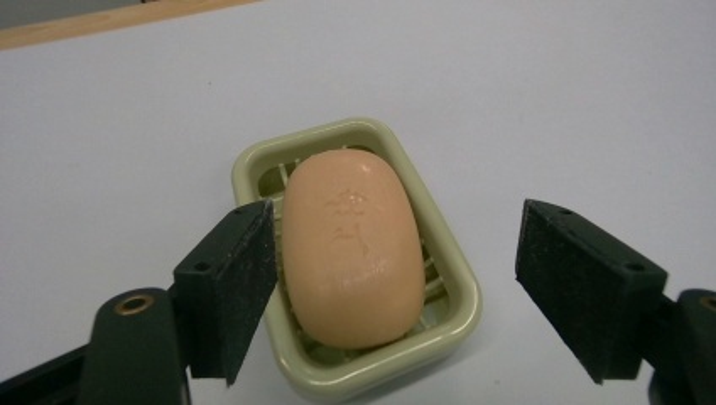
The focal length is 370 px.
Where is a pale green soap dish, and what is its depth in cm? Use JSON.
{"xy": [330, 373], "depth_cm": 13.2}
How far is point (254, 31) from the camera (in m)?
0.281
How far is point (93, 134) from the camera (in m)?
0.227
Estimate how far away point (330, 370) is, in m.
0.133
